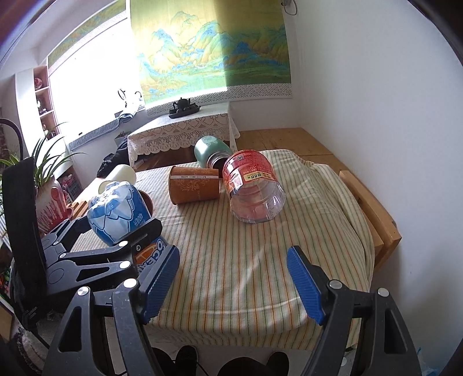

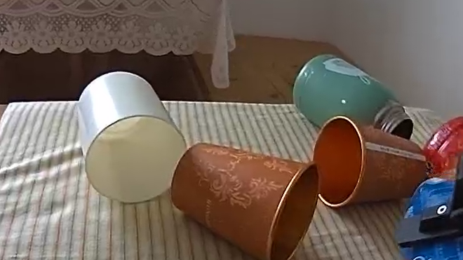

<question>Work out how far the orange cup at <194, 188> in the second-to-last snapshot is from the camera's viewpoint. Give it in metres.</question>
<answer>Its depth is about 0.297 m.</answer>
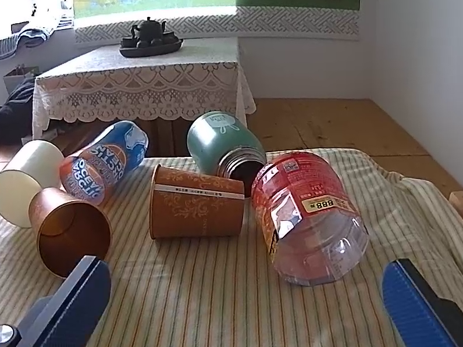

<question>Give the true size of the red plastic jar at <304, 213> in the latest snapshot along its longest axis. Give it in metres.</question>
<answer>0.119 m or so.</answer>
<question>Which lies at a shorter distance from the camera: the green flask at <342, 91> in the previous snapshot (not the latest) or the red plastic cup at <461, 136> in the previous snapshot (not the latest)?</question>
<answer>The red plastic cup is closer.</answer>
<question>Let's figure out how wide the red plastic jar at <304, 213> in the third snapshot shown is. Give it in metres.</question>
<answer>I'd estimate 0.074 m.</answer>
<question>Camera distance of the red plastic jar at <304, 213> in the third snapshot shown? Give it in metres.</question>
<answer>Depth: 0.257 m.</answer>
